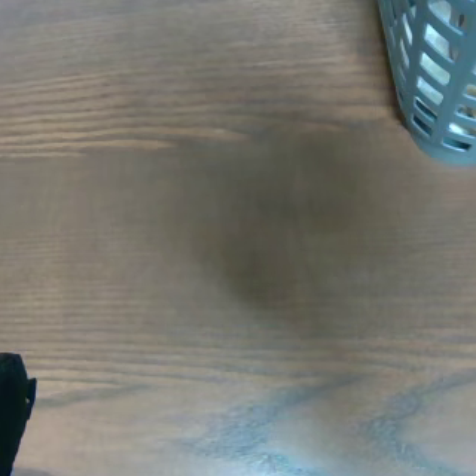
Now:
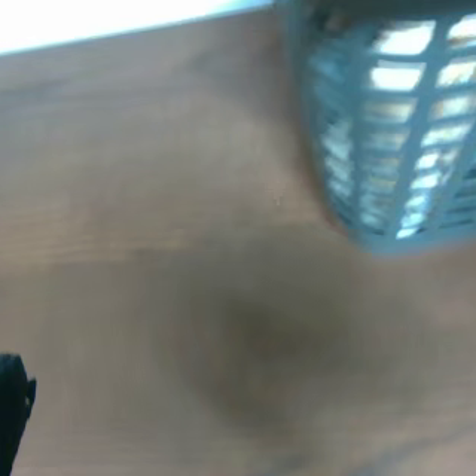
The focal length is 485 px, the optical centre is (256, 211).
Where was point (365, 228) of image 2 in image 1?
[447, 139]
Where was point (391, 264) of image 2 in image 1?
[467, 176]
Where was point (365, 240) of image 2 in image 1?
[441, 148]
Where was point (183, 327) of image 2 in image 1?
[227, 231]
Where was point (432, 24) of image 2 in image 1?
out of view
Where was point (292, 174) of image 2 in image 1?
[358, 59]
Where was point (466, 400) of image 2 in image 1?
out of view
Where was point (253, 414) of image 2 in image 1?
[299, 328]
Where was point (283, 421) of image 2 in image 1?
[330, 339]
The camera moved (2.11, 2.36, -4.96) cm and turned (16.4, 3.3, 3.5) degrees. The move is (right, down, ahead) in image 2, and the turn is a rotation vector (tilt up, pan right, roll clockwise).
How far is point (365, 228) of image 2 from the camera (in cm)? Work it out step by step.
Match in image 1: (447, 139)
Lens distortion: small
Corrected for the turn = (447, 139) rotated by (-16.4, -3.3, -3.5) degrees = (414, 268)
Disparity in x = 414 − 365 = 49 px
Pixels from centre = 414 − 256 = 158 px
Depth = (focal length × move right − pixels from centre × move ahead) ÷ disparity = (485 × 2.11 − 158 × (-4.96)) ÷ 49 = (1023.35 − (-783.68)) ÷ 49 = 1807.03 ÷ 49 = 36.9 cm
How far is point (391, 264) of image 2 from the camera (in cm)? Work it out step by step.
Match in image 1: (467, 176)
Lens distortion: small
Corrected for the turn = (467, 176) rotated by (-16.4, -3.3, -3.5) degrees = (439, 304)
Disparity in x = 439 − 391 = 48 px
Pixels from centre = 439 − 256 = 183 px
Depth = (focal length × move right − pixels from centre × move ahead) ÷ disparity = (485 × 2.11 − 183 × (-4.96)) ÷ 48 = (1023.35 − (-907.68)) ÷ 48 = 1931.03 ÷ 48 = 40.2 cm
